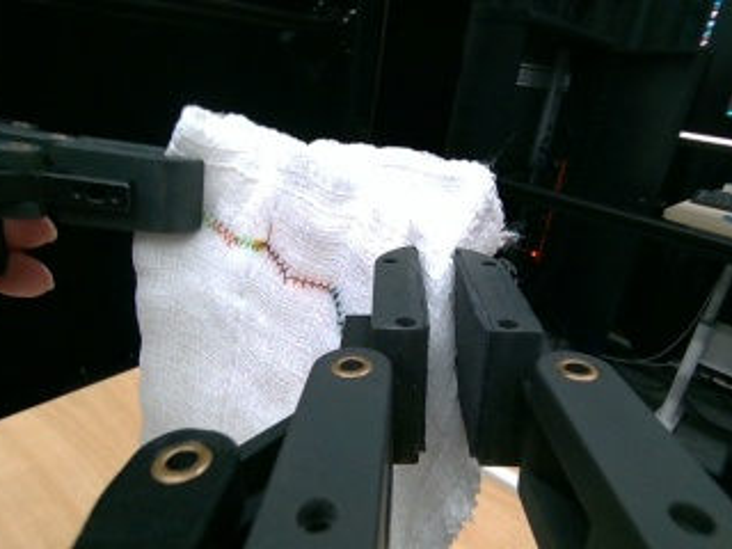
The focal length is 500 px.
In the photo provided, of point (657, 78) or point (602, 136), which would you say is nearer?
point (657, 78)

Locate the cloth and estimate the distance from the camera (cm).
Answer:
(277, 332), 13.6 cm

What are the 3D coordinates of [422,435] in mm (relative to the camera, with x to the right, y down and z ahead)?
(9, 26, 81)

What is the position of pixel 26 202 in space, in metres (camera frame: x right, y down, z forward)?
(-0.098, -0.021, 0.149)

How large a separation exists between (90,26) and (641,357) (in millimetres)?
2042

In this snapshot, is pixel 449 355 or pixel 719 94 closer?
pixel 449 355

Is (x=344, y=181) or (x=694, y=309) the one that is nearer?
(x=344, y=181)

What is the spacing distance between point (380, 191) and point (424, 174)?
0.01 m

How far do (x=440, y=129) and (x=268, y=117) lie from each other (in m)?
0.49

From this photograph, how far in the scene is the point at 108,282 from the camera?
4.598ft

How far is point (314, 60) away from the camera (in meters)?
1.36

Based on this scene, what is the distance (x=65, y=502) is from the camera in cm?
41.9

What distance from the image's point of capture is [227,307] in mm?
153

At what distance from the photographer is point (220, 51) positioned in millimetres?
1212

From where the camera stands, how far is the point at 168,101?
1177 millimetres

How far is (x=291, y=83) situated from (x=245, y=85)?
5.21 inches

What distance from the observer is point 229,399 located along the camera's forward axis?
5.60 inches

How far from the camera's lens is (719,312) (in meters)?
1.39
